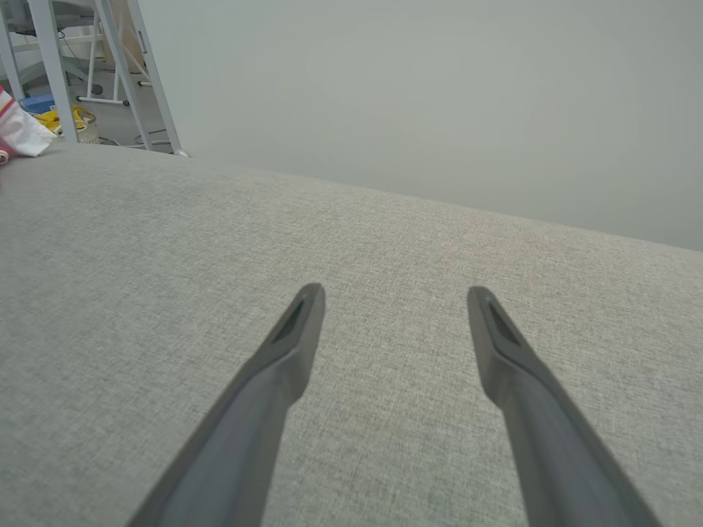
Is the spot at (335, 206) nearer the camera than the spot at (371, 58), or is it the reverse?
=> It looks like the spot at (335, 206) is nearer.
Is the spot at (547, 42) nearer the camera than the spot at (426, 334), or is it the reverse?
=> It looks like the spot at (426, 334) is nearer.
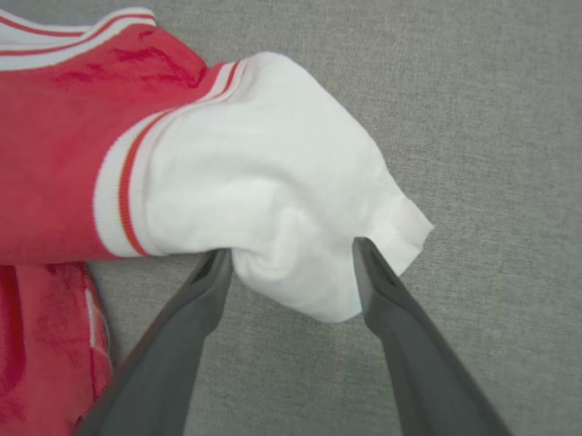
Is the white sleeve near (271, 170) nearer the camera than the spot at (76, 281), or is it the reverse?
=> It looks like the white sleeve near (271, 170) is nearer.
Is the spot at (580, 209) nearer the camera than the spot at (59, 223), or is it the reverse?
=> It looks like the spot at (59, 223) is nearer.
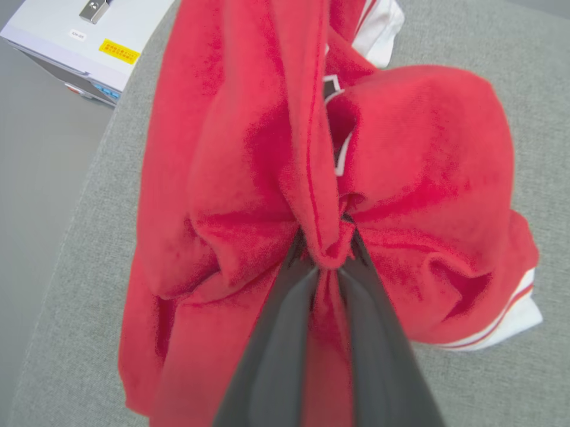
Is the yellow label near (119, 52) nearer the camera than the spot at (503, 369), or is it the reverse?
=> It looks like the spot at (503, 369) is nearer.
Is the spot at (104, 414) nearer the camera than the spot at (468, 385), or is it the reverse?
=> It looks like the spot at (468, 385) is nearer.
